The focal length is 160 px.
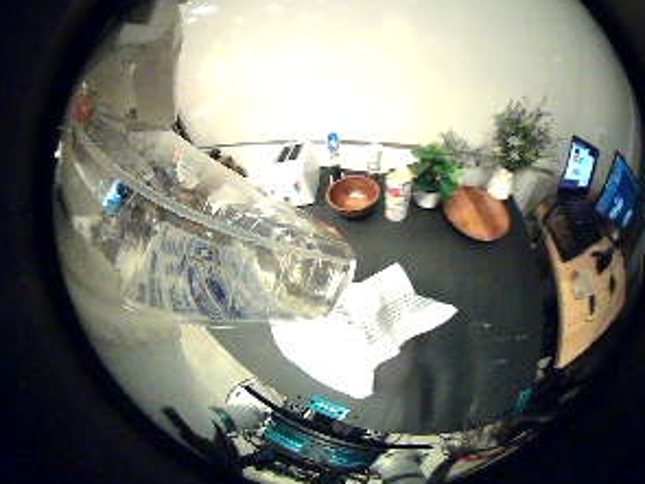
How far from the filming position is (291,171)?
562 millimetres

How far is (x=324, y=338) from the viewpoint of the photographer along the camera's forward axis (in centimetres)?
34.8

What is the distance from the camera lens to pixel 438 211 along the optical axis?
1.654 feet

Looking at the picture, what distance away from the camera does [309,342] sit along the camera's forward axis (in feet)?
1.18

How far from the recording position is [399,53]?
0.27 m

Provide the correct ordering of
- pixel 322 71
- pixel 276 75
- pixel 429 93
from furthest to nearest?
1. pixel 276 75
2. pixel 322 71
3. pixel 429 93

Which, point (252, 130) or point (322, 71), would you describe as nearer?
point (322, 71)

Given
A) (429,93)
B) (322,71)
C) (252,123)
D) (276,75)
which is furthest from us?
(252,123)

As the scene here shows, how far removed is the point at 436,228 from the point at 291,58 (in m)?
0.93

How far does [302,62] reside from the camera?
43.0 cm

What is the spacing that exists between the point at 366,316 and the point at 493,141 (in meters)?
0.76

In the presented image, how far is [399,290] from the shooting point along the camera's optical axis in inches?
15.43

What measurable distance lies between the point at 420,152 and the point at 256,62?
913mm

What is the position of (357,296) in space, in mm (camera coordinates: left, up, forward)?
(-76, -128, 375)

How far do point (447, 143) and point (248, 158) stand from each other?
51.49 inches

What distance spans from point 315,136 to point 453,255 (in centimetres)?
80.9

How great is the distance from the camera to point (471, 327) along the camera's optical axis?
301mm

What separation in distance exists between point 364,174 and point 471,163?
0.49m

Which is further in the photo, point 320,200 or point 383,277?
point 320,200

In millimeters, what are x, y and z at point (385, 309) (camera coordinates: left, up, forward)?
(-140, -165, 366)

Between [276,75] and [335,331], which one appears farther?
[276,75]

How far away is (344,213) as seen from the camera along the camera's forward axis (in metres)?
0.52

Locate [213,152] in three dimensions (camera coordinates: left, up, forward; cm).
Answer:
(97.9, 68.5, 114.8)
